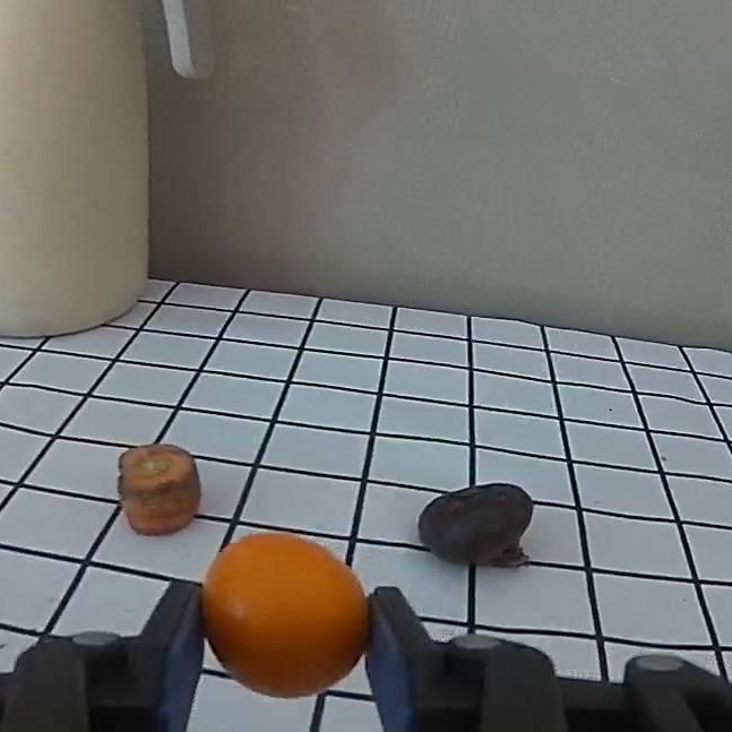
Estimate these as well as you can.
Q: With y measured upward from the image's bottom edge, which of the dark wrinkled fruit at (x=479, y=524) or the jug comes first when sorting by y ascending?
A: The dark wrinkled fruit.
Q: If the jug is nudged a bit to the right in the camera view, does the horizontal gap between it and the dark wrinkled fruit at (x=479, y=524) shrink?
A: Yes.
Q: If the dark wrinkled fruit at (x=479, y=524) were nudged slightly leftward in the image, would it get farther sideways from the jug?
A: No.
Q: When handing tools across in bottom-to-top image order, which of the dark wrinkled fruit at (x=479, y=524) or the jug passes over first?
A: The dark wrinkled fruit.
